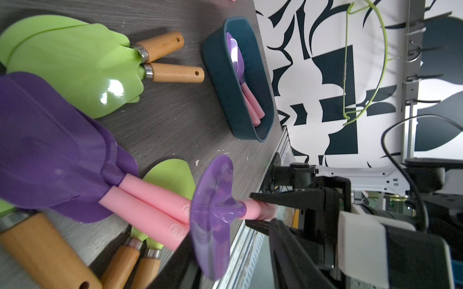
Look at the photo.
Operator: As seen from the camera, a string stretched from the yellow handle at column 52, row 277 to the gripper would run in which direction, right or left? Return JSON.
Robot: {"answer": "right"}
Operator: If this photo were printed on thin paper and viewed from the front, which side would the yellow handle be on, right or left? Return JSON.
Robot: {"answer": "left"}
